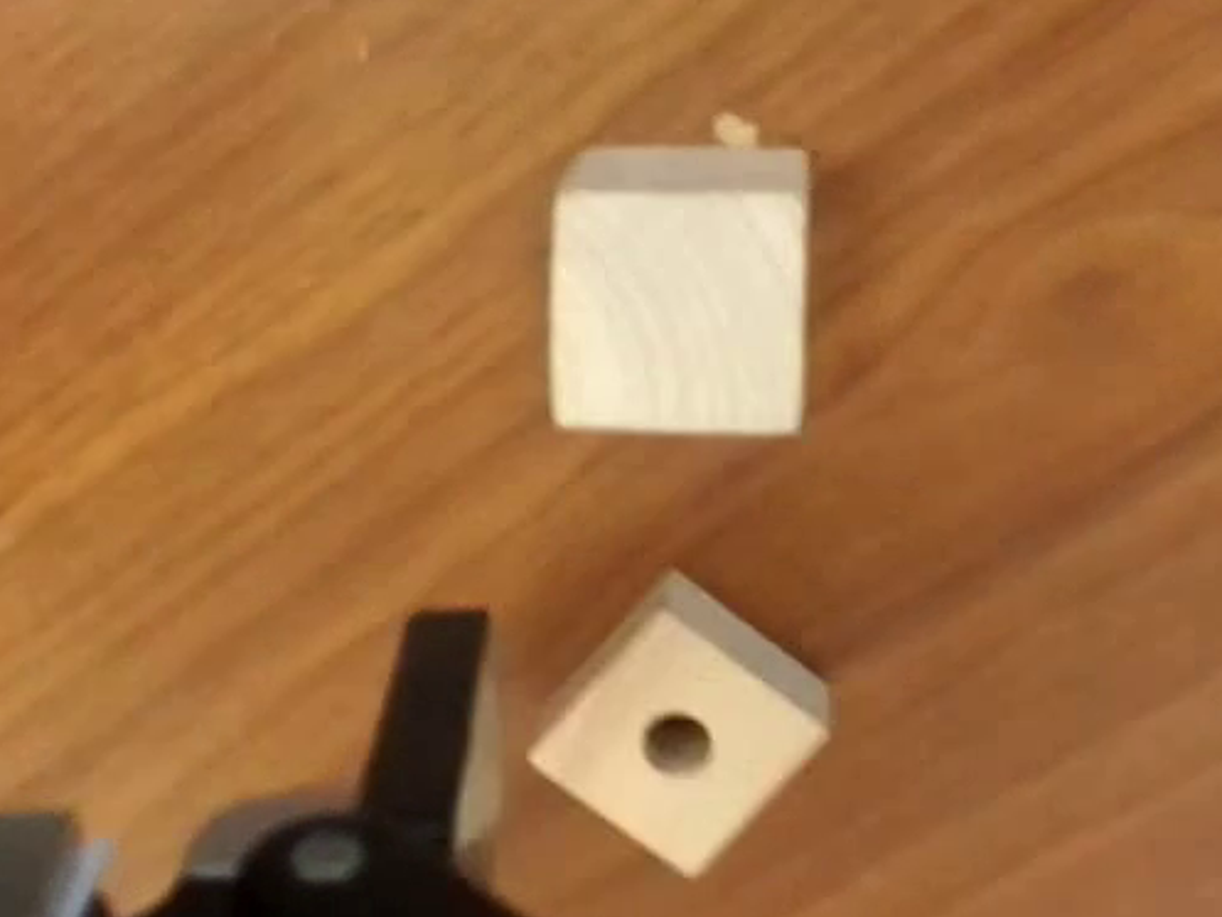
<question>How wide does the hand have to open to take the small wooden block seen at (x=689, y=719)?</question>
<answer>3.0 cm wide.</answer>
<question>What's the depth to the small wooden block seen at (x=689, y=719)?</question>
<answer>The small wooden block seen at (x=689, y=719) sits about 24.5 cm away.</answer>
